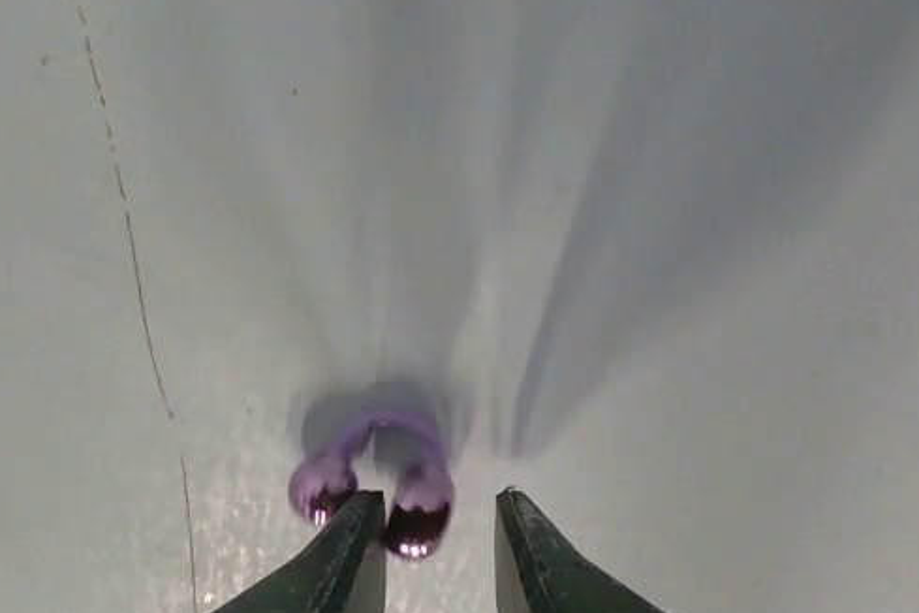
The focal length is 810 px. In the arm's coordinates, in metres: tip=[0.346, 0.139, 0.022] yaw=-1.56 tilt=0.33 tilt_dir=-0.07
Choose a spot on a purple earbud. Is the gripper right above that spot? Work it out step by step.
Purple earbud: at (322, 486)
Going straight down, the gripper lands at: (439, 507)
Gap right in the image ≈ -0.022 m
Gap up in the image ≈ 0.000 m
Image right, in the arm's axes = (cos(yaw), sin(yaw)) = (cos(-1.56), sin(-1.56)) = (0.011, -1.000)
Image up, in the arm's axes = (-sin(yaw), cos(yaw)) = (1.000, 0.011)
Move = gap right × image right + gap up × image up = -0.022 × (0.011, -1.000) + 0.000 × (1.000, 0.011) = (0.000, 0.022) m
Goal = tip + move = (0.346, 0.139) + (0.000, 0.022) = (0.346, 0.161) m
Length of the move = √(0.000² + 0.022²) = 0.022 m
Lined up (within 0.02 m)? 0.022 ≥ 0.02, so no
